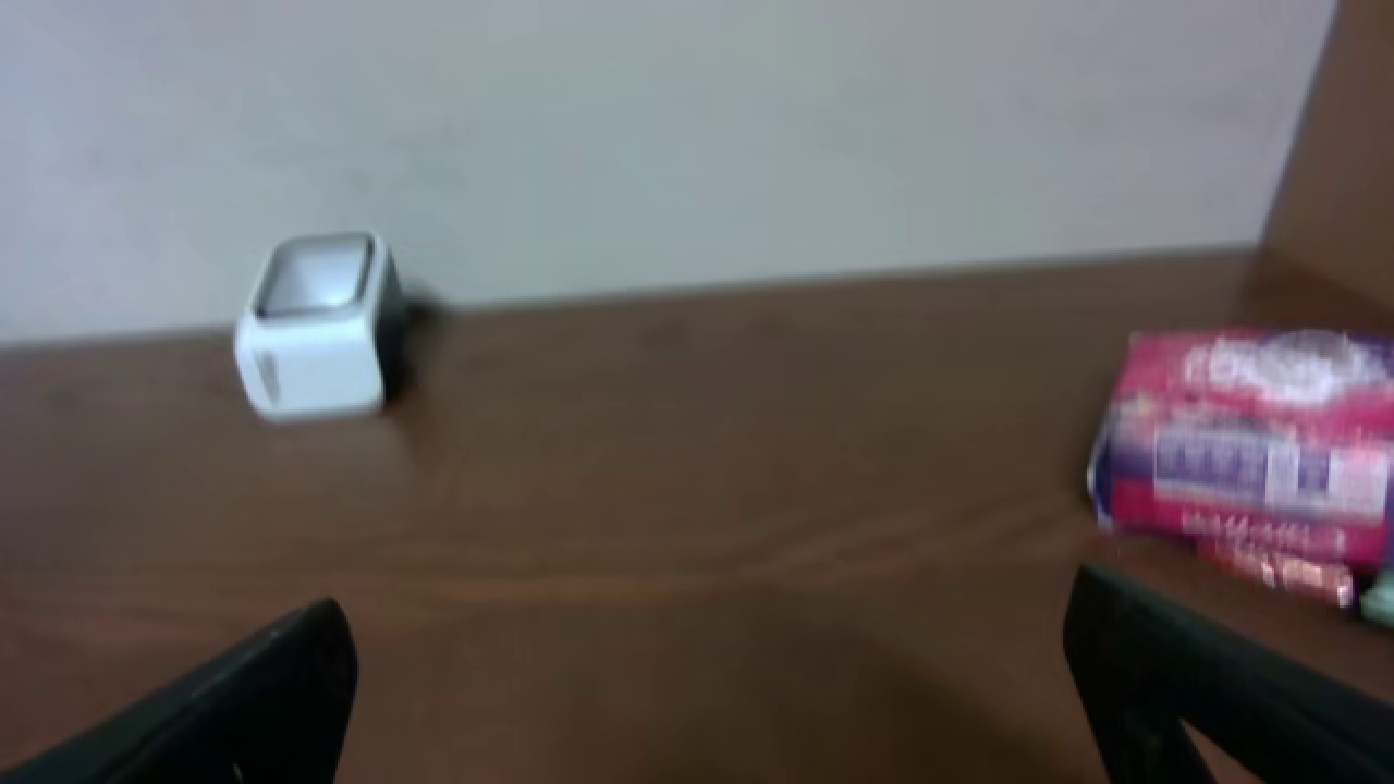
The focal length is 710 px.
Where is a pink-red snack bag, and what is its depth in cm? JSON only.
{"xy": [1246, 438], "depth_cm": 29.7}
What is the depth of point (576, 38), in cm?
51.7
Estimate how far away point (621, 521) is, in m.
0.362
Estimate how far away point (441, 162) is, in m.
0.554
